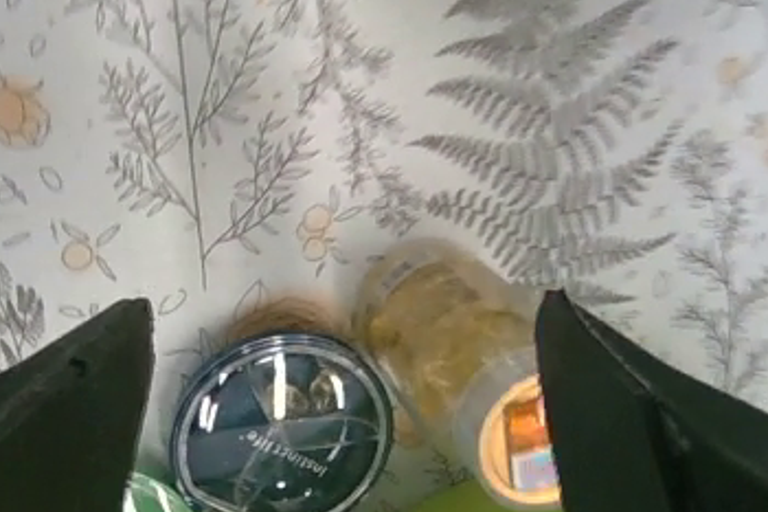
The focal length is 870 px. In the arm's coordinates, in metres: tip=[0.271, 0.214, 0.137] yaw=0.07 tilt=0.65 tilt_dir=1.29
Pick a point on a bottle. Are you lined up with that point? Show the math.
Bottle: at (442, 324)
Going straight down, the gripper lands at: (242, 159)
Offset right in the picture ≈ 0.047 m
Offset up in the picture ≈ -0.037 m
Picture right, in the arm's axes = (cos(yaw), sin(yaw)) = (cos(0.07), sin(0.07)) = (0.998, 0.070)
Picture up, in the arm's axes = (-sin(yaw), cos(yaw)) = (-0.070, 0.998)
Move = offset right × picture right + offset up × picture up = 0.047 × (0.998, 0.070) + (-0.037) × (-0.070, 0.998) = (0.049, -0.034) m
New position = tip + move = (0.271, 0.214) + (0.049, -0.034) = (0.320, 0.180) m
Length of the move = √(0.049² + (-0.034)²) = 0.060 m
Lined up (within 0.02 m)? 0.060 ≥ 0.02, so no
